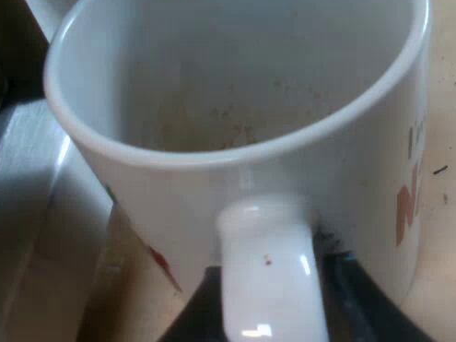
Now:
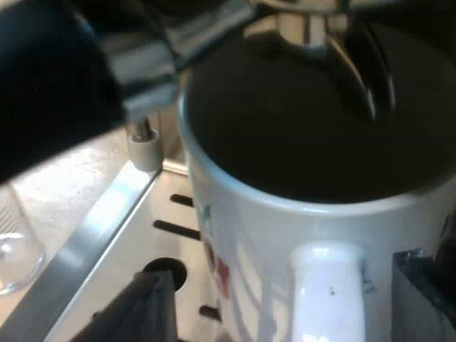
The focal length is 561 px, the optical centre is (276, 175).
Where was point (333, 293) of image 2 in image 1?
moved
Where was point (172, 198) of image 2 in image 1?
out of view
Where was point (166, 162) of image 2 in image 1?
out of view
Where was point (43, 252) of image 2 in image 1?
out of view
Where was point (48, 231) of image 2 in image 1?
out of view
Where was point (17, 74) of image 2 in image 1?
out of view
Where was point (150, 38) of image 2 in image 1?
out of view
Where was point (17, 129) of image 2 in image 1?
out of view
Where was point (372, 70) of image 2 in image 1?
out of view
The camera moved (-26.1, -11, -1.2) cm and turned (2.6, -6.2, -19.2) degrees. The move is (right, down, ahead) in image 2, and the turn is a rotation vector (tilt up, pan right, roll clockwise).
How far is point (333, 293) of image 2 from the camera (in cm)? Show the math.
In image 1: it moved, so can't triangulate
Depth ~ 13.1 cm
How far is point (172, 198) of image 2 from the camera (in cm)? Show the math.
In image 1: out of view, so can't triangulate
Depth ~ 25.8 cm
